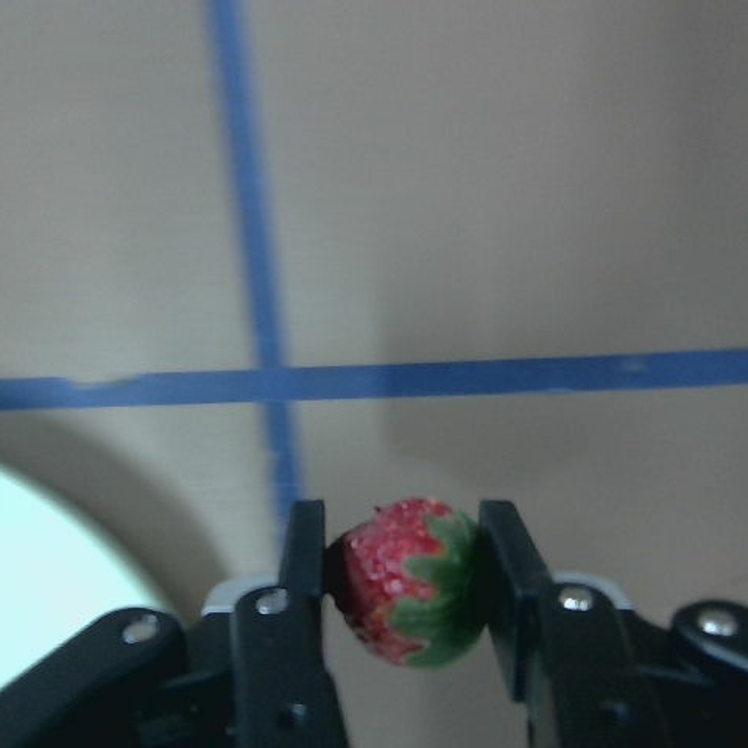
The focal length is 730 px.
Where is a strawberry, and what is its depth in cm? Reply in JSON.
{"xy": [404, 569], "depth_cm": 13.9}
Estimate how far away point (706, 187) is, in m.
0.186
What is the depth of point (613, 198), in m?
0.189
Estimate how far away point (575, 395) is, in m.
0.200
